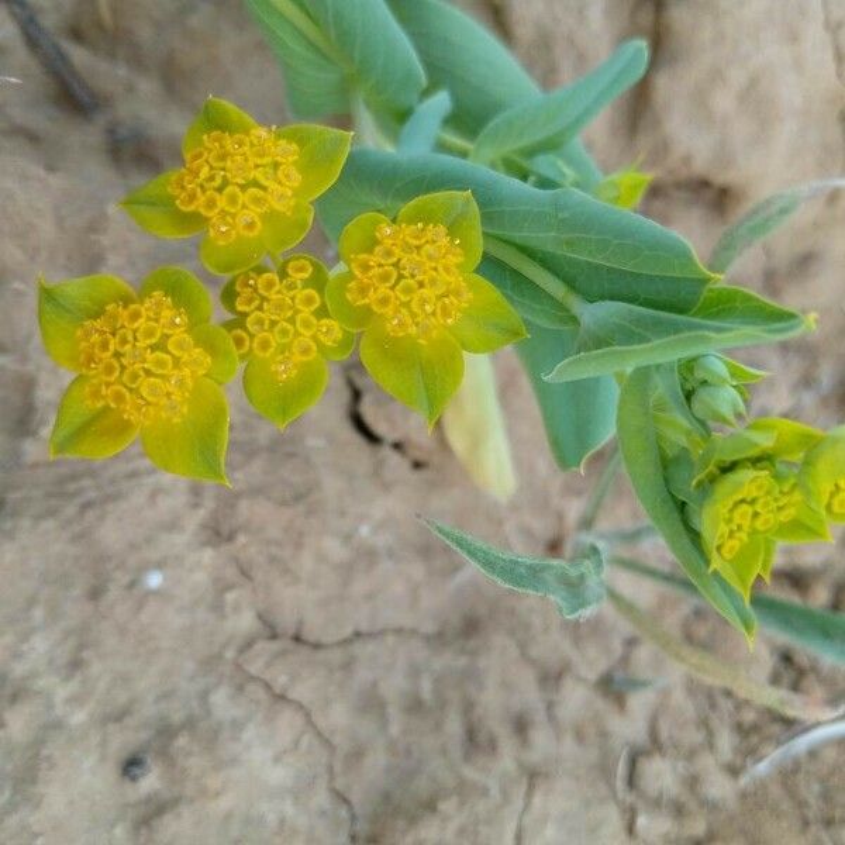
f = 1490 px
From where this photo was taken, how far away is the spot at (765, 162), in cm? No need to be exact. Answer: 21 centimeters
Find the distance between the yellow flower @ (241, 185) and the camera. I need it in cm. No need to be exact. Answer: 14 centimeters
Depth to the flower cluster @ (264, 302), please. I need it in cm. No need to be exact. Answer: 14 centimeters
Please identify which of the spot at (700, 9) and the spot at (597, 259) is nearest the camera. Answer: the spot at (597, 259)
